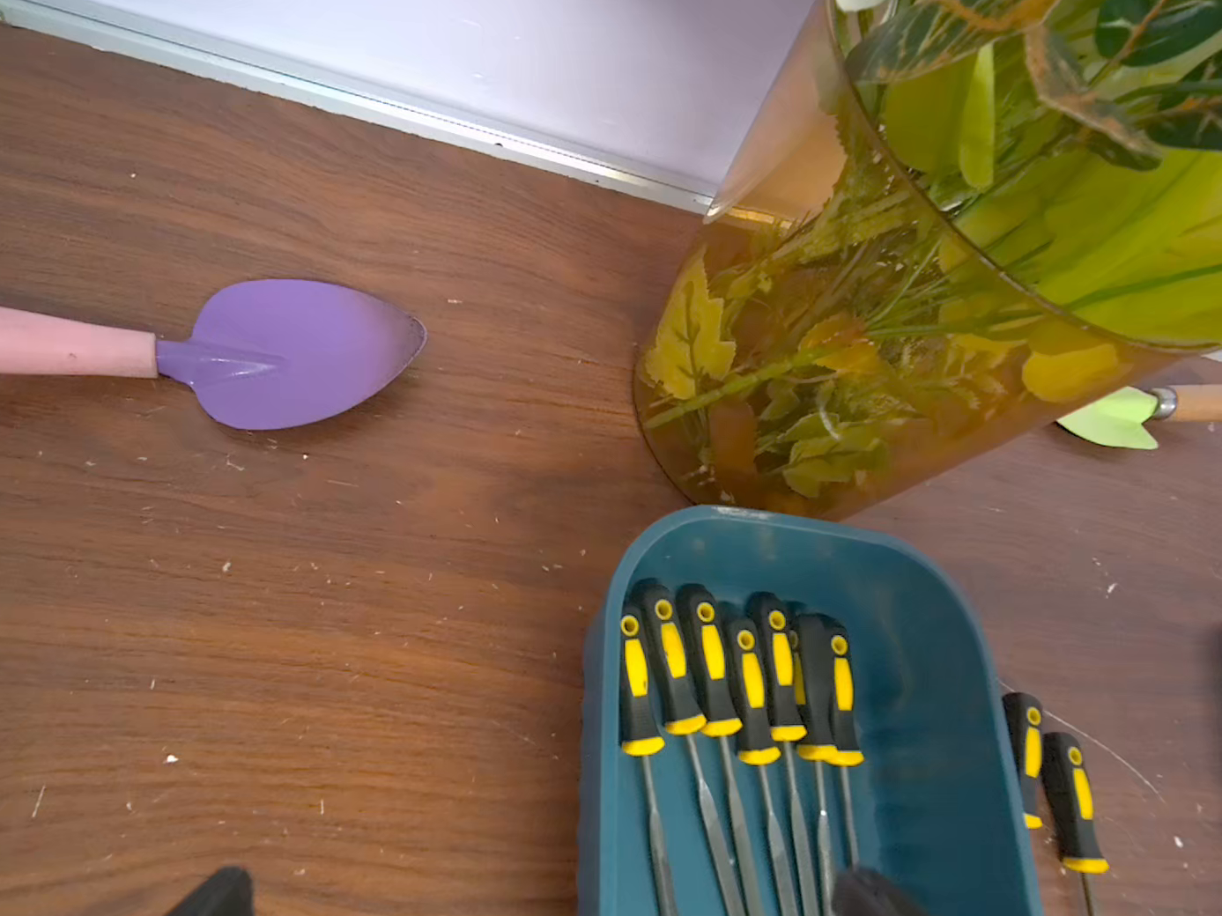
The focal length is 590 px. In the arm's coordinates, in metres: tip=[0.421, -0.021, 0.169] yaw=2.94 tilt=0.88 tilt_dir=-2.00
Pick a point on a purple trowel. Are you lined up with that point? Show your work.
Purple trowel: pixel (297, 347)
Spot straight below the gripper: (433, 828)
Error right in the picture ≈ -0.077 m
Error up in the picture ≈ 0.192 m
Picture right, in the arm's axes = (cos(yaw), sin(yaw)) = (cos(2.94), sin(2.94)) = (-0.980, 0.200)
Picture up, in the arm's axes = (-sin(yaw), cos(yaw)) = (-0.200, -0.980)
Move = error right * picture right + error up * picture up = -0.077 * (-0.980, 0.200) + 0.192 * (-0.200, -0.980) = (0.037, -0.204) m
New position = tip + move = (0.421, -0.021) + (0.037, -0.204) = (0.458, -0.225) m
Length of the move = sqrt(0.037^2 + (-0.204)^2) = 0.207 m
Lined up (within 0.02 m)? 0.207 >= 0.02, so no
